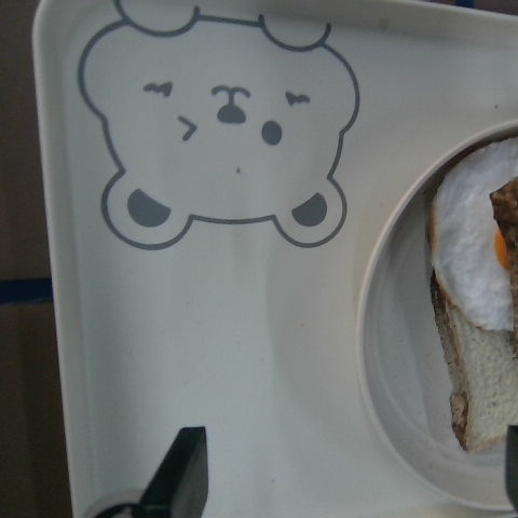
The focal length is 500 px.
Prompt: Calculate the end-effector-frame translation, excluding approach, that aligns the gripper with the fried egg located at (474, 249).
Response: right 2.3 inches, up 2.2 inches

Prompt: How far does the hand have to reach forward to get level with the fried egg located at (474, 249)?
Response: around 2.8 inches

